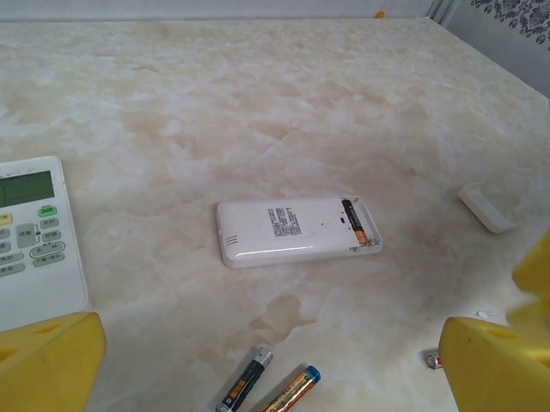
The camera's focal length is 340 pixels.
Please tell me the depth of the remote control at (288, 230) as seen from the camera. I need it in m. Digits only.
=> 0.250
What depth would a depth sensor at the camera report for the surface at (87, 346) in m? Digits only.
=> 0.087
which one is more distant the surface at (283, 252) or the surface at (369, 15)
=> surface at (369, 15)
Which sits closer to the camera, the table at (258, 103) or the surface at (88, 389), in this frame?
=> surface at (88, 389)
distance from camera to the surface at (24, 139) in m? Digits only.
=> 0.278
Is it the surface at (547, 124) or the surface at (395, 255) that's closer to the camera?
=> surface at (395, 255)
